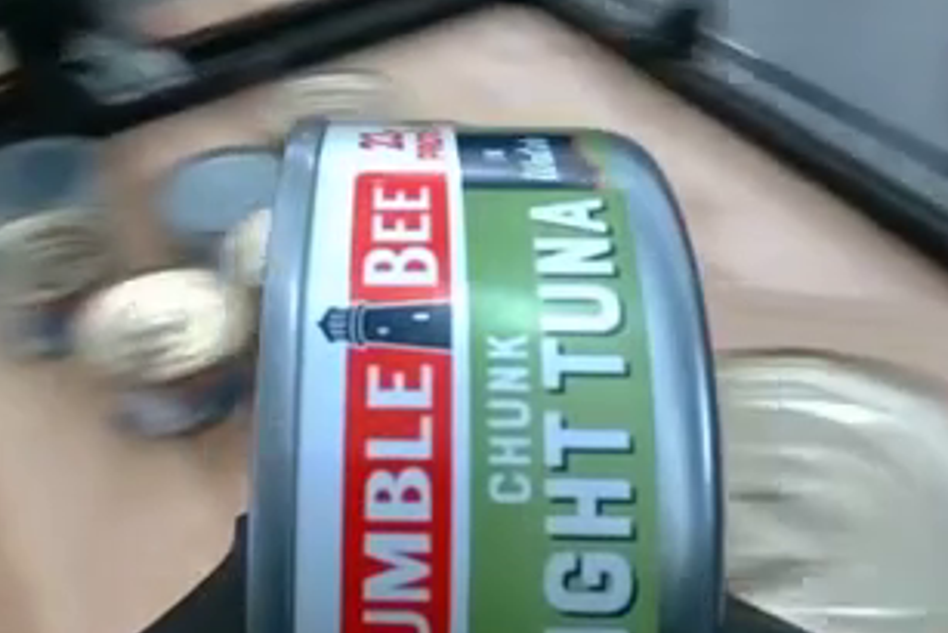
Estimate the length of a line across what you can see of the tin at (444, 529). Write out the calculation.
Physical span: about 3.5 cm
Edges: (254, 529), (717, 529)
Apparent span = 717 - 254 = 463 px
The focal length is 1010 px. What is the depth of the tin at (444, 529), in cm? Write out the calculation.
Distance from the camera = focal length * physical span / apparent span = 1010 * 3.5 / 463 = 7.6 cm
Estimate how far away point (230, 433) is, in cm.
49.9
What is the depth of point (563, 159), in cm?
9.3
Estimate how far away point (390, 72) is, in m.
0.74
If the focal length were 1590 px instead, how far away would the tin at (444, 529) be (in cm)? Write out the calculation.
Distance from the camera = focal length * physical span / apparent span = 1590 * 3.5 / 463 = 12.0 cm
